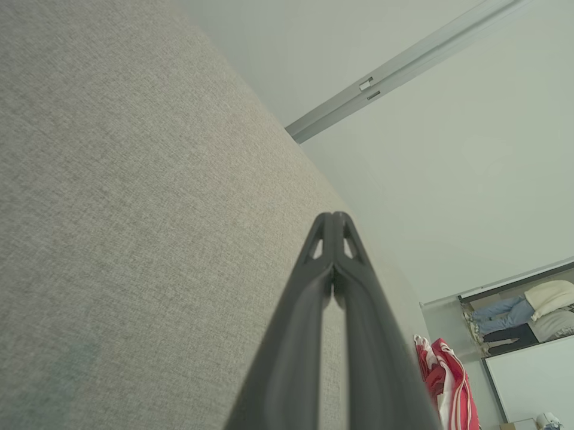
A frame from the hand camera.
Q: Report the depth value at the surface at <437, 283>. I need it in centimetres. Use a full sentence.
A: Seen from the camera, the surface at <437, 283> lies at a depth of 114.5 cm.
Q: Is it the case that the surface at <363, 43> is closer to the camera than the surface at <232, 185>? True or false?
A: False.
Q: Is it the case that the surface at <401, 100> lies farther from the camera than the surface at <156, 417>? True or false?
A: True.
